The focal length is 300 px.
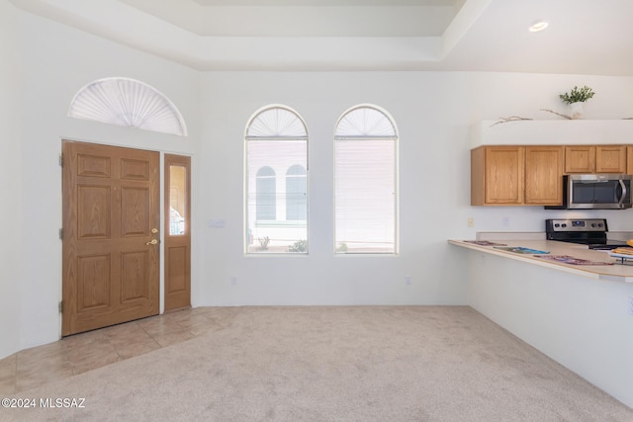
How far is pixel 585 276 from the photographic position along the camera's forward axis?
2.33 meters

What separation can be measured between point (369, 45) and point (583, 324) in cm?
393

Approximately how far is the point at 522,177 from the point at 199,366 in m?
4.48

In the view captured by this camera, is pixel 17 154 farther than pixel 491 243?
No

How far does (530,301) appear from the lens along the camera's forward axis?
10.5 feet

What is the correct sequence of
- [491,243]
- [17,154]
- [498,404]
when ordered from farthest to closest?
1. [491,243]
2. [17,154]
3. [498,404]

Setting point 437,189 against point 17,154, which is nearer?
point 17,154

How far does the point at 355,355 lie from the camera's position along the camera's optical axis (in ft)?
9.60

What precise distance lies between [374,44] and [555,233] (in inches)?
145

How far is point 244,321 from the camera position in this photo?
3818mm

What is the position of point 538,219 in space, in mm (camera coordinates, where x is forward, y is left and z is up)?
(4293, -3220, -129)

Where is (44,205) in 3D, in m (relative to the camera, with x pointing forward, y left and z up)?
(3.23, 2.97, 0.06)

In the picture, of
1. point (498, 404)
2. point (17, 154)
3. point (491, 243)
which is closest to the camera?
point (498, 404)

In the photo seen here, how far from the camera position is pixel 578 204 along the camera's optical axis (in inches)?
154

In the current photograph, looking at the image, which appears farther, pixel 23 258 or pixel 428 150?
pixel 428 150

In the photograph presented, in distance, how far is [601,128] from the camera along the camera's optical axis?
3.93 meters

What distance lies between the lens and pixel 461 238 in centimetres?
441

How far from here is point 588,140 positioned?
395cm

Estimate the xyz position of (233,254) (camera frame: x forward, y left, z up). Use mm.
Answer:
(4434, 1237, -652)

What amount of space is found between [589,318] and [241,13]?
5329mm

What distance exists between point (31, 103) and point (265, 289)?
3.49 m

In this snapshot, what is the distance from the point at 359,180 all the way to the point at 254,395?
10.4 feet

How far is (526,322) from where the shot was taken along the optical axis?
3238 millimetres
